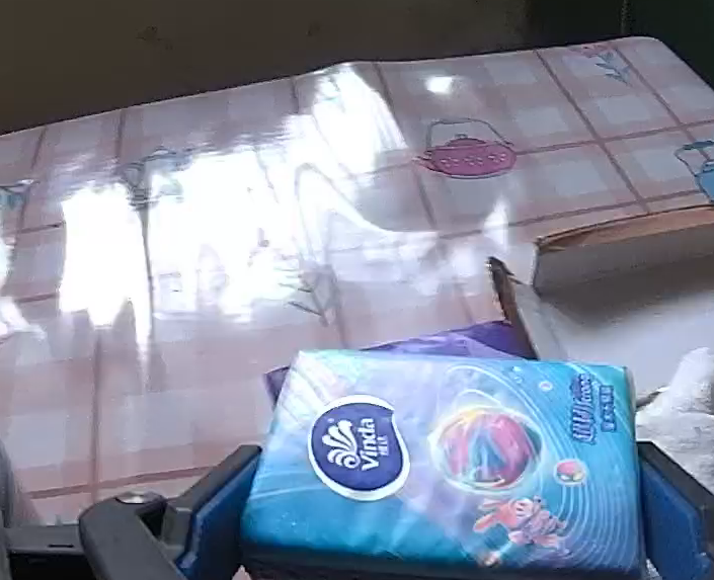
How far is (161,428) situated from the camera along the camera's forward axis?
31.5 cm

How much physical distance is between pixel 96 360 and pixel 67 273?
0.07 metres

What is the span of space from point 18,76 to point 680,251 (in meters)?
0.92

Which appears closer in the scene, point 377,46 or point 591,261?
point 591,261

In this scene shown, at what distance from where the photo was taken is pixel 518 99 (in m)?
0.48

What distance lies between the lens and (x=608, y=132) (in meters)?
0.45

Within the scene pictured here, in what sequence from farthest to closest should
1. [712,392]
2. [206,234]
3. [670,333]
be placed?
[206,234] → [670,333] → [712,392]

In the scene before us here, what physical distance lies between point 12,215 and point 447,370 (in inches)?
14.45

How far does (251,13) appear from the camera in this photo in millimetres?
1026

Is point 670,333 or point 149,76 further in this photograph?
point 149,76

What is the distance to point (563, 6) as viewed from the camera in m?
1.02

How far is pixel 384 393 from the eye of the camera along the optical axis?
13.8 centimetres

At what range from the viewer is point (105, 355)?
0.34m

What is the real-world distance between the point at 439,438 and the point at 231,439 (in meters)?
0.20

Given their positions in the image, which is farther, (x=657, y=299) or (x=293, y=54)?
(x=293, y=54)

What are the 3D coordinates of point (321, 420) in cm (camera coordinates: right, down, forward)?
(-0.7, 2.3, 13.6)

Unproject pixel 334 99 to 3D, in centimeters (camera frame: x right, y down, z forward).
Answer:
(-1.6, -12.4, 48.8)

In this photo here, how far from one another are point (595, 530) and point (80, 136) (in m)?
0.45

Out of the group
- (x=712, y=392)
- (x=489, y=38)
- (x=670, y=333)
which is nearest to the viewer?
(x=712, y=392)

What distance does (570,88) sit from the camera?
0.49m

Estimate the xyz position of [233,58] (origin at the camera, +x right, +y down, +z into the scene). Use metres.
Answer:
(-0.185, -0.334, 1.059)

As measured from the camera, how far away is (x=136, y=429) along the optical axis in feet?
1.03

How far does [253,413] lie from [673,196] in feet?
0.87
